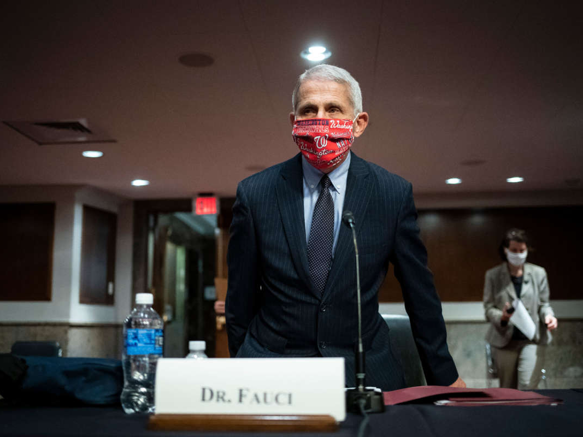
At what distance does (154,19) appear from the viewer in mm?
3364

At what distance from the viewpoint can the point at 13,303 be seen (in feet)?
25.0

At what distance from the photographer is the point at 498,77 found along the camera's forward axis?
14.0 ft

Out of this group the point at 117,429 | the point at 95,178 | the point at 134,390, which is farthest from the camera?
the point at 95,178

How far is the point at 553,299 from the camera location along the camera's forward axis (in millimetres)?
8174

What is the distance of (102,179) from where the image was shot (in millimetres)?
7467

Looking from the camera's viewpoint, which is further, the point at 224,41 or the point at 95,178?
the point at 95,178

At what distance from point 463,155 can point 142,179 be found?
3.95m

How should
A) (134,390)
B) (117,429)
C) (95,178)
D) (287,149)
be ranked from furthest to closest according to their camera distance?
(95,178) > (287,149) > (134,390) > (117,429)

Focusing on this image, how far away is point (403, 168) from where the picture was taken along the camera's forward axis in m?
6.93

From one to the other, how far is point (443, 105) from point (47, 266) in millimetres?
5517

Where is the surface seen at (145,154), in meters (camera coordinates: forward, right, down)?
(6.24, -1.57, -0.68)

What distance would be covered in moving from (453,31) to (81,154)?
4.20 metres

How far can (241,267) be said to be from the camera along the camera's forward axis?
1.56 meters

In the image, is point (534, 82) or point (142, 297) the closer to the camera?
point (142, 297)

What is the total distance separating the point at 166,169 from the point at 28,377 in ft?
19.3

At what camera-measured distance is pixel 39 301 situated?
24.9ft

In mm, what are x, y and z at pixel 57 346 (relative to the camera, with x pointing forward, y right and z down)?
(4503, -1814, 994)

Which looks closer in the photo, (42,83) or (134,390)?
(134,390)

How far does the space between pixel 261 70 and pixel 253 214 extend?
272 centimetres

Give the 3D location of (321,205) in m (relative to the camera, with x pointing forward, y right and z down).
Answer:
(1.53, 0.08, -0.04)

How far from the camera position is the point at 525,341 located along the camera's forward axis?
469 centimetres

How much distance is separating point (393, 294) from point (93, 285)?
421cm
